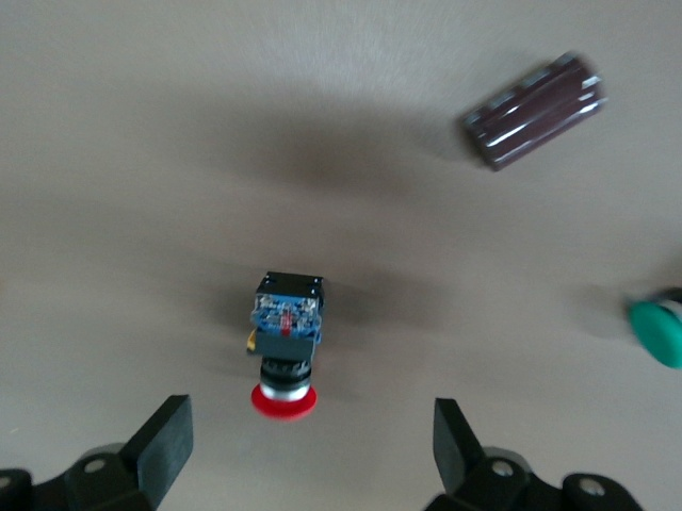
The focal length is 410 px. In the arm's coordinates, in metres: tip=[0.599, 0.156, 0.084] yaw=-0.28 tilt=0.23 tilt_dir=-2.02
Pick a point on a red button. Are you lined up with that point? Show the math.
Red button: at (286, 341)
Going straight down, the gripper lands at: (329, 308)
Gap right in the picture ≈ -0.021 m
Gap up in the picture ≈ -0.006 m
Picture right, in the arm's axes = (cos(yaw), sin(yaw)) = (cos(-0.28), sin(-0.28)) = (0.961, -0.276)
Picture up, in the arm's axes = (-sin(yaw), cos(yaw)) = (0.276, 0.961)
Move = gap right × picture right + gap up × picture up = -0.021 × (0.961, -0.276) + (-0.006) × (0.276, 0.961) = (-0.022, 0.000) m
Target = tip + move = (0.599, 0.156) + (-0.022, 0.000) = (0.577, 0.156) m
Distance to move = √((-0.022)² + 0.000²) = 0.022 m
Lined up (within 0.02 m)? 0.022 ≥ 0.02, so no
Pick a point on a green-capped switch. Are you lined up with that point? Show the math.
Green-capped switch: at (655, 331)
Going straight down, the gripper lands at: (329, 308)
Gap right in the picture ≈ 0.179 m
Gap up in the picture ≈ -0.003 m
Picture right, in the arm's axes = (cos(yaw), sin(yaw)) = (cos(-0.28), sin(-0.28)) = (0.961, -0.276)
Picture up, in the arm's axes = (-sin(yaw), cos(yaw)) = (0.276, 0.961)
Move = gap right × picture right + gap up × picture up = 0.179 × (0.961, -0.276) + (-0.003) × (0.276, 0.961) = (0.171, -0.052) m
Target = tip + move = (0.599, 0.156) + (0.171, -0.052) = (0.770, 0.104) m
Distance to move = √(0.171² + (-0.052)²) = 0.179 m
Lined up (within 0.02 m)? 0.179 ≥ 0.02, so no
